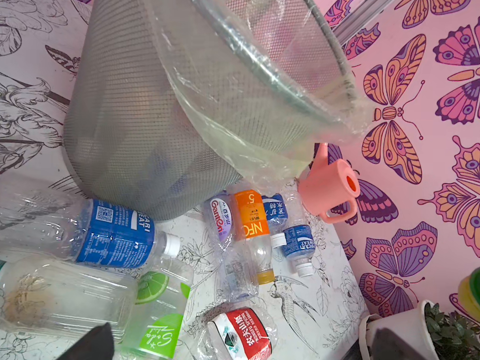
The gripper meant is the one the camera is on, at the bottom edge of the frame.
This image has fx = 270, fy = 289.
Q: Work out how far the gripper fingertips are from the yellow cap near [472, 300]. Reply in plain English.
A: Approximately 7.0 inches.
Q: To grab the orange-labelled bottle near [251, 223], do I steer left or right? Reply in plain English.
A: Right, no doubt.
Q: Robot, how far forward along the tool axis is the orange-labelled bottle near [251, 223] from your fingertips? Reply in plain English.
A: Roughly 12.5 inches.
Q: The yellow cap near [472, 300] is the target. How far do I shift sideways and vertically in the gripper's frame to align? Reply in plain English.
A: Move the gripper 6.1 inches right and 2.2 inches down.
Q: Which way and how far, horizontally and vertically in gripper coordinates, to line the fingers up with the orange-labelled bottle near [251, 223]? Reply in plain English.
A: You'd move 0.5 inches right and 6.3 inches down.
